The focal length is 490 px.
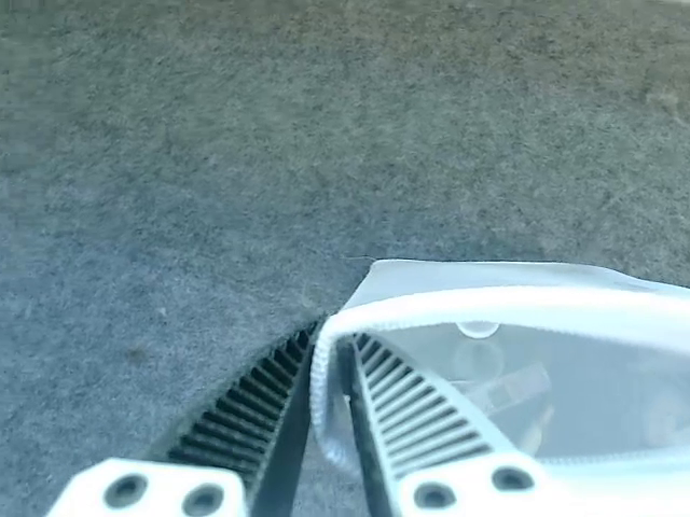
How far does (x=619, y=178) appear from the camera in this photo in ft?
1.061

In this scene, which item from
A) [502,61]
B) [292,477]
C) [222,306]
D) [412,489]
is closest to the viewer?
[412,489]

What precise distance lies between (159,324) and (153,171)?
0.104 meters

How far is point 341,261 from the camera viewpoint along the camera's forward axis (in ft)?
1.003

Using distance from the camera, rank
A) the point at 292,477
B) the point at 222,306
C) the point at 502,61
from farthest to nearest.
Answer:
the point at 502,61 > the point at 222,306 > the point at 292,477

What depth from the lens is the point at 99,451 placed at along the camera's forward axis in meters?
0.270

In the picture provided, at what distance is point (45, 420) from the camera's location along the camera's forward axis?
0.275m

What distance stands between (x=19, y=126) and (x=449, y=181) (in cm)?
29.8

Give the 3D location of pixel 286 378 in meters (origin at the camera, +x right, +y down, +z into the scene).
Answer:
(-0.012, 0.027, 0.108)

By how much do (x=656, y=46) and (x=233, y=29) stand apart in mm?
313

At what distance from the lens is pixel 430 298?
10.3 centimetres

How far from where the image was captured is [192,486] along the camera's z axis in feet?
0.236

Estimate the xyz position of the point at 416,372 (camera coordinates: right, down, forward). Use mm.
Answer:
(16, 24, 103)

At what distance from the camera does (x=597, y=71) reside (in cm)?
35.1

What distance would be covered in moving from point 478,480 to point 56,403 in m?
0.280

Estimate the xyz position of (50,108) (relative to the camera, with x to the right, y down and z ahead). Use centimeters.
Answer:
(-20.6, -10.5, 34.4)

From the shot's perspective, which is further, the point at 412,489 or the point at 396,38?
the point at 396,38

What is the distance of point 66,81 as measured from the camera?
0.352 m

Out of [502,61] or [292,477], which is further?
[502,61]

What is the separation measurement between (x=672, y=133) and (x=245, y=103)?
0.969 ft

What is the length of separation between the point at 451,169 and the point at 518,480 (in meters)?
0.272

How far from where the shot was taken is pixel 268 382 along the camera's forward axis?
105 mm

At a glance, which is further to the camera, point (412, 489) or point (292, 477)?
point (292, 477)
